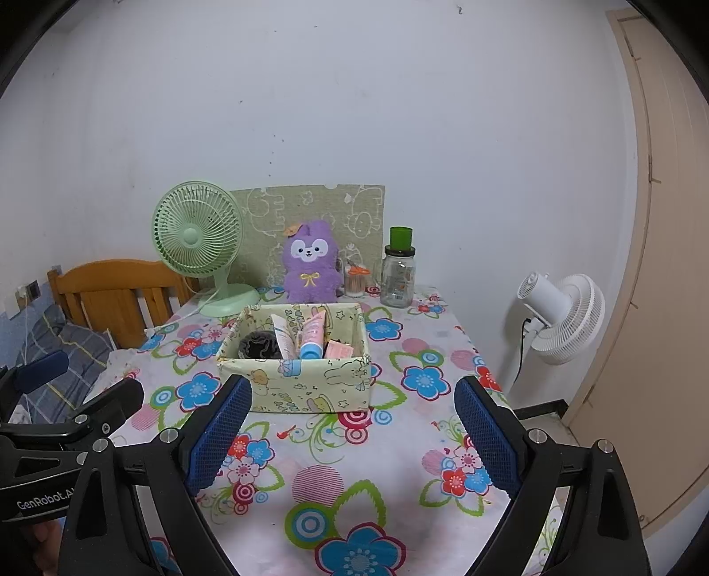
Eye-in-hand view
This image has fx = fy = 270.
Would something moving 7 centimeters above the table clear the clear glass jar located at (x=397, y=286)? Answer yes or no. no
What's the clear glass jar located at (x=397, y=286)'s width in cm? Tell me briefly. Around 7.7 centimeters, I'd say.
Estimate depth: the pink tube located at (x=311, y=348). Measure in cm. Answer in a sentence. It's roughly 32.7 centimeters from the lens.
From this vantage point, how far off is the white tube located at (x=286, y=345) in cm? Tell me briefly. Depth: 36.7 centimeters.
